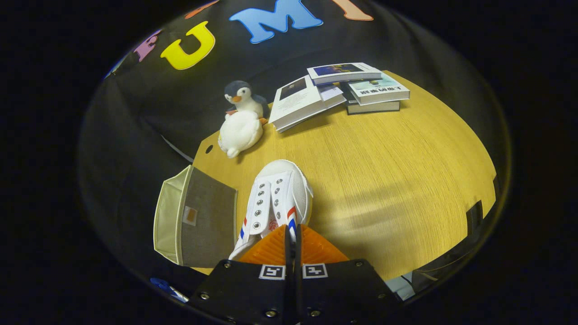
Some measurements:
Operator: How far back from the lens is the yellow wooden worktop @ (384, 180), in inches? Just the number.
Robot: 10.1
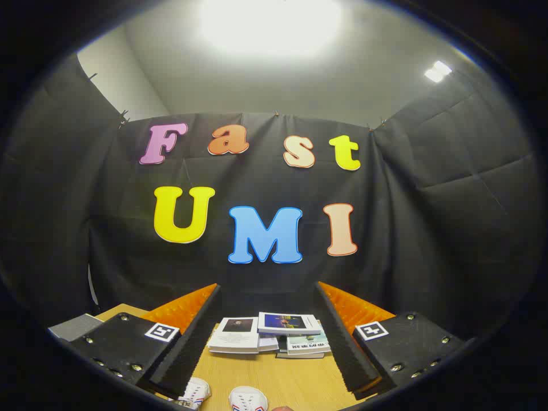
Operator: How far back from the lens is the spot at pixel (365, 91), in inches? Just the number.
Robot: 70.8
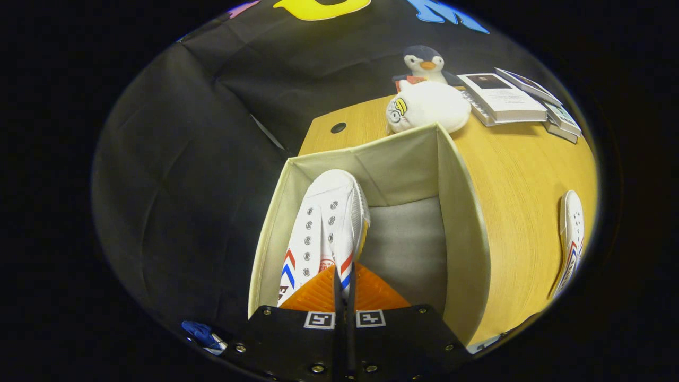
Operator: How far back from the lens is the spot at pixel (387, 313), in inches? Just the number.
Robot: 2.6
